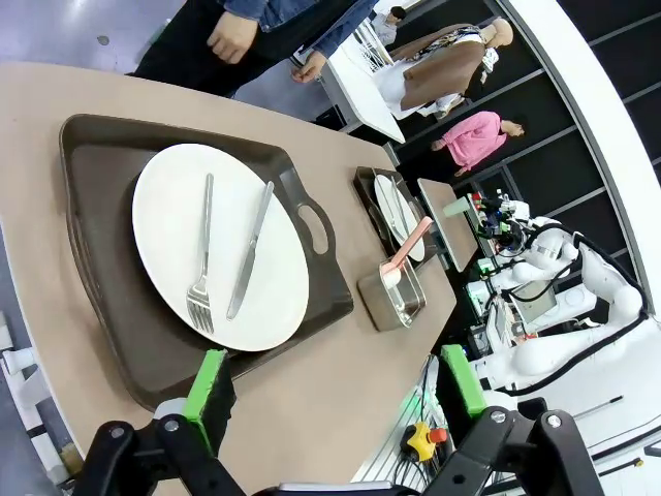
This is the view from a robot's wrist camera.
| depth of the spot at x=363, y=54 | 173.9 centimeters |
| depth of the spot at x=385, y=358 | 64.8 centimeters |
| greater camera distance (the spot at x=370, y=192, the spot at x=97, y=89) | The spot at x=370, y=192 |
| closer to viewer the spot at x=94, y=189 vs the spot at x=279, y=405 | The spot at x=94, y=189 |
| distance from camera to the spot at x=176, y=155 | 39.5 centimeters |
